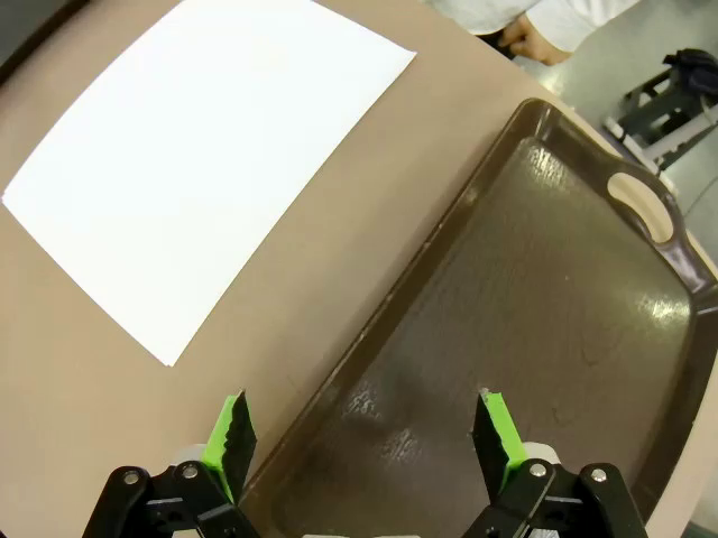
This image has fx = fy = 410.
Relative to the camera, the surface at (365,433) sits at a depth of 23 cm.
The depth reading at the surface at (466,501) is 23 cm.
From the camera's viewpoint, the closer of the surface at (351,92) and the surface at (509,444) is the surface at (509,444).
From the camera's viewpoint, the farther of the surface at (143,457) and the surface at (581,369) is the surface at (581,369).
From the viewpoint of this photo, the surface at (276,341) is 24 cm away.
